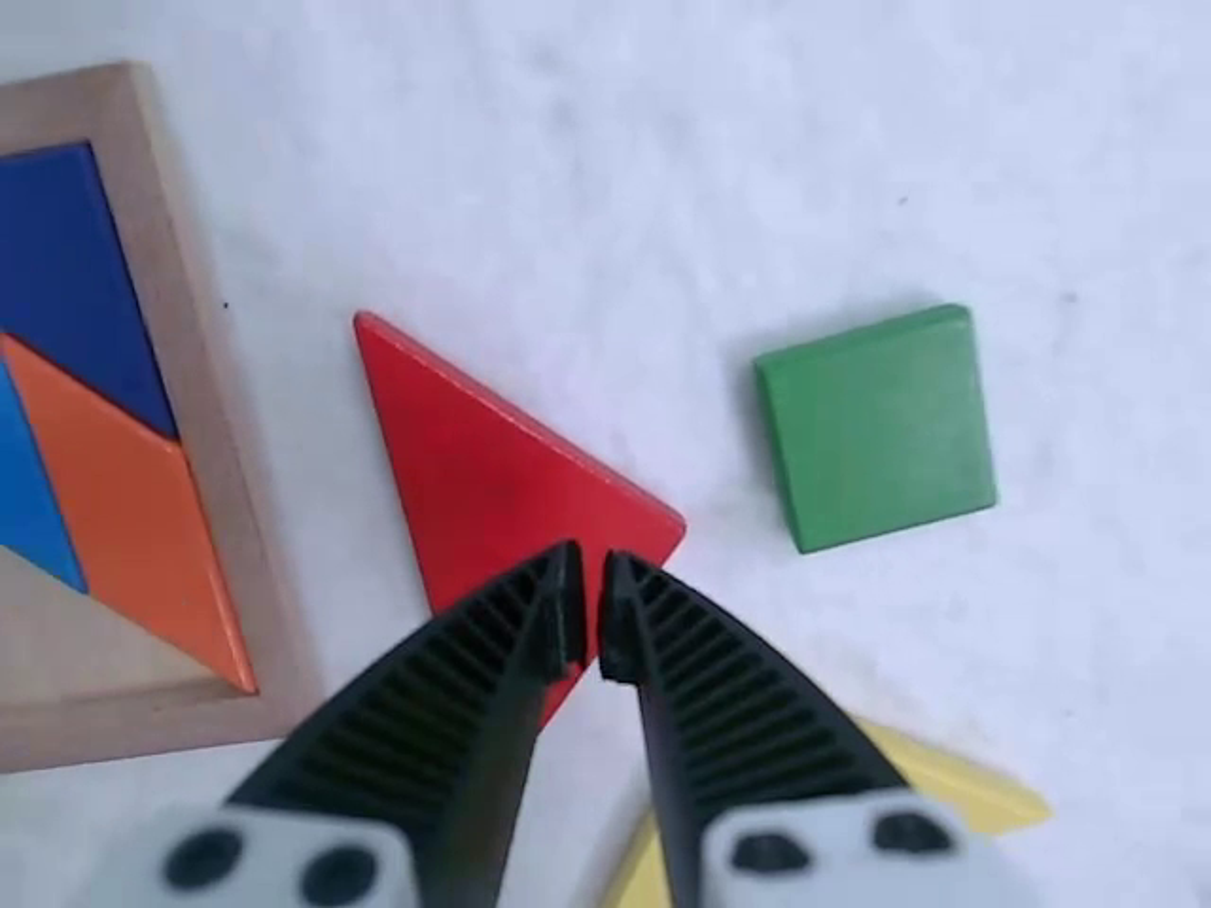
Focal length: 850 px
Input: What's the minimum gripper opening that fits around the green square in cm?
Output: about 3.6 centimeters
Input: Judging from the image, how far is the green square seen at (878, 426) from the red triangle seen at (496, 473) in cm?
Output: about 6.6 centimeters
